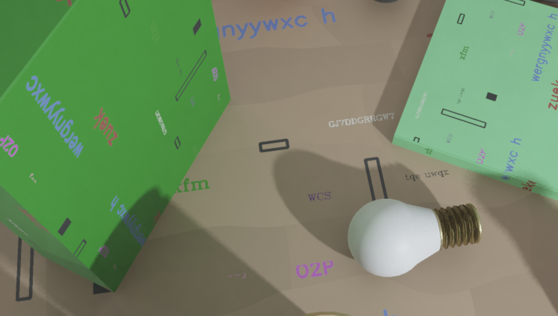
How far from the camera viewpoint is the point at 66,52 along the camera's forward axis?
0.865 feet

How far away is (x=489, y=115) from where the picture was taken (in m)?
0.446

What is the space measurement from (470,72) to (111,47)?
0.271 metres

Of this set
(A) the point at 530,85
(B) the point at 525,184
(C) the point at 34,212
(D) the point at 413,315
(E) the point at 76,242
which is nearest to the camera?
(C) the point at 34,212

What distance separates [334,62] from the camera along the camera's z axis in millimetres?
484

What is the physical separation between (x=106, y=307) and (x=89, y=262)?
0.060 metres

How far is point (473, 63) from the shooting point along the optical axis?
465 millimetres

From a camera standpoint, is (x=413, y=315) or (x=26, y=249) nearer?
(x=413, y=315)

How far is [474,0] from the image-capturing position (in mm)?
490

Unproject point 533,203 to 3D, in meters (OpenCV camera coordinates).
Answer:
(0.169, 0.030, 0.430)

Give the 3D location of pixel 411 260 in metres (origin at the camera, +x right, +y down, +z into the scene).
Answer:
(0.078, 0.060, 0.381)

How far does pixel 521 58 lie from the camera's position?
0.466 meters

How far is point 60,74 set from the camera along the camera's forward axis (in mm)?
266

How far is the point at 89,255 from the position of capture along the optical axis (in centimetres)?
35.7

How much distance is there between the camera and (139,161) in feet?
1.212

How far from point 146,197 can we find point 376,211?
0.461ft

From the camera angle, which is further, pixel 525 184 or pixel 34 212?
pixel 525 184

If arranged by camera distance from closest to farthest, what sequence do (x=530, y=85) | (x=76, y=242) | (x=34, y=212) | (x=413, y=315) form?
(x=34, y=212), (x=76, y=242), (x=413, y=315), (x=530, y=85)

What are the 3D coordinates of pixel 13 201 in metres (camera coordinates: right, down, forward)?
(-0.115, 0.019, 0.280)

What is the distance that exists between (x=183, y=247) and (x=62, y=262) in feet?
0.247

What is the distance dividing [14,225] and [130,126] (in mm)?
84

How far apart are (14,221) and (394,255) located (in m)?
0.210
